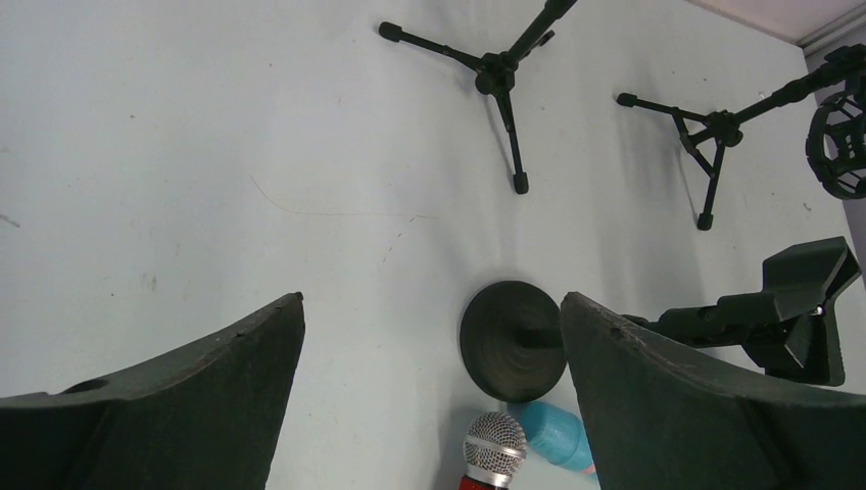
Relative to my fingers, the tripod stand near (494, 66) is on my right.
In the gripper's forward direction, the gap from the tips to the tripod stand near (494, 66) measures 32.7 centimetres.
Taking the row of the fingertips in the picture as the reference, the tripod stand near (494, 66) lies above it.
